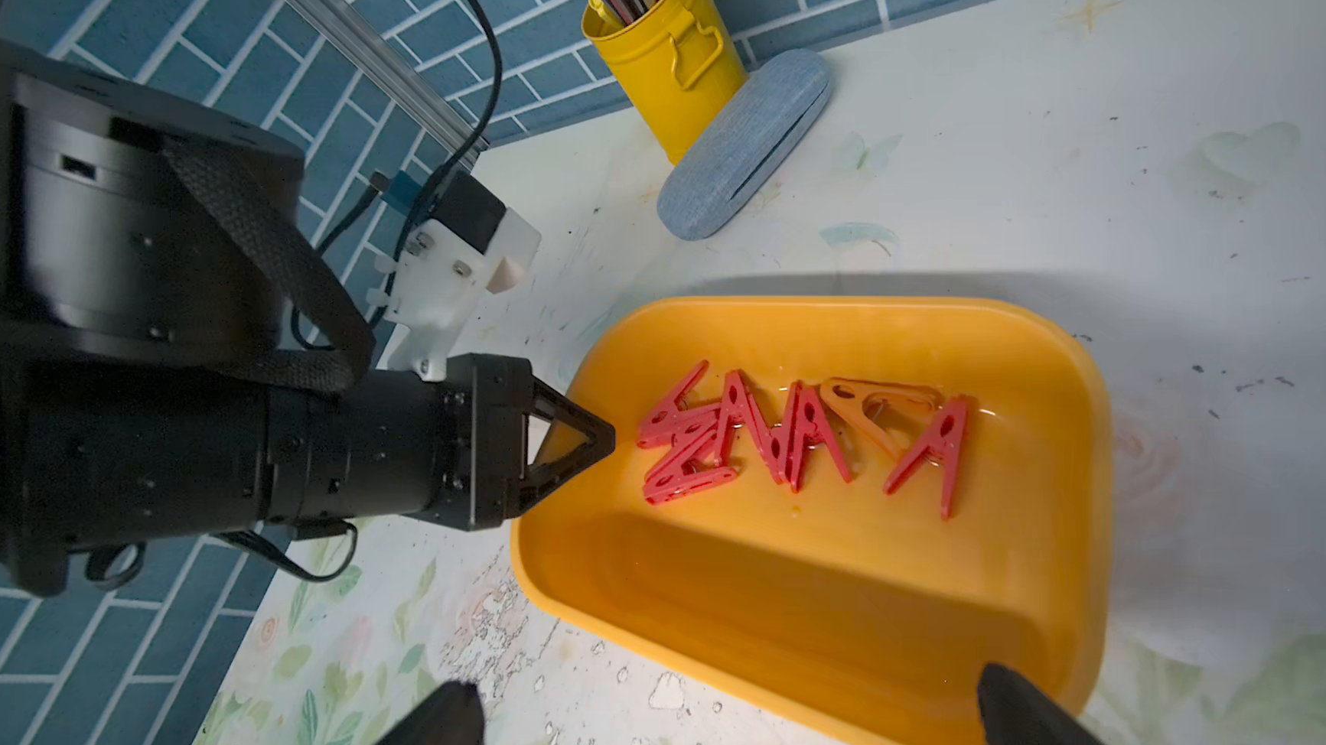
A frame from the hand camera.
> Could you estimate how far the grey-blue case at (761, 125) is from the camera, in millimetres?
373 millimetres
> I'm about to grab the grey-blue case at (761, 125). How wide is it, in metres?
0.061 metres
